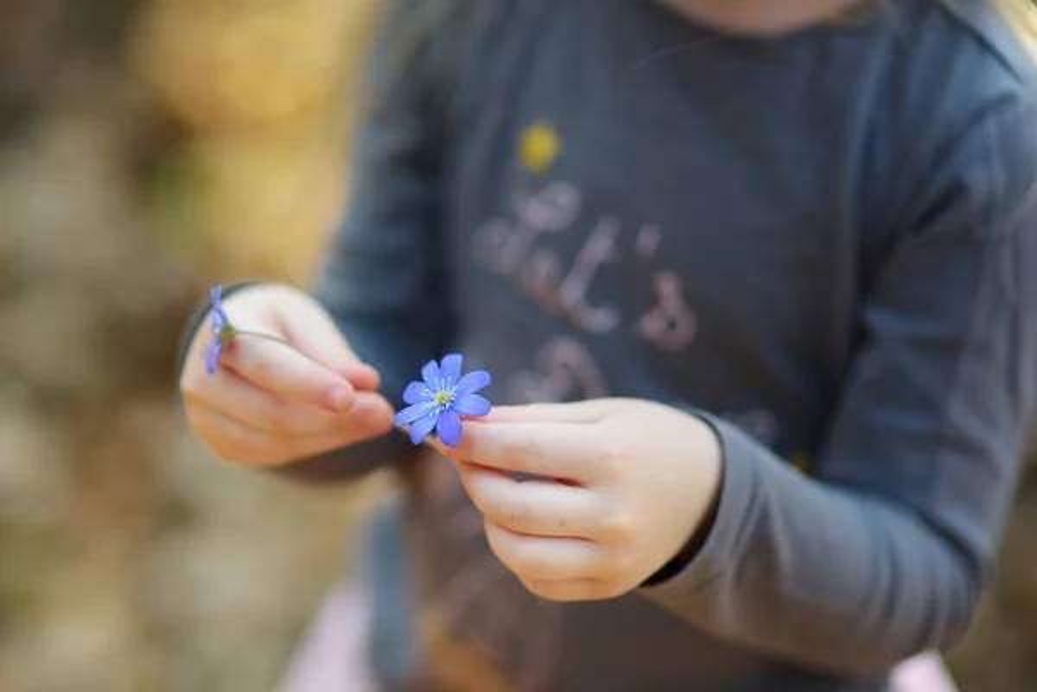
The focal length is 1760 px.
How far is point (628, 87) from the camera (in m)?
0.694
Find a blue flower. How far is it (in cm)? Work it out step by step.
Position in the image: (443, 400)
Opposite edges: (410, 431), (484, 371)
Apparent span = √((484 - 410)² + (431 - 371)²) = 95 px
True span ≈ 2.9 cm
Depth = focal length × true span / apparent span = 1760 × 2.9 / 95 = 53.7 cm
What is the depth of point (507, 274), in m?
0.737
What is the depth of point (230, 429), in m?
0.631
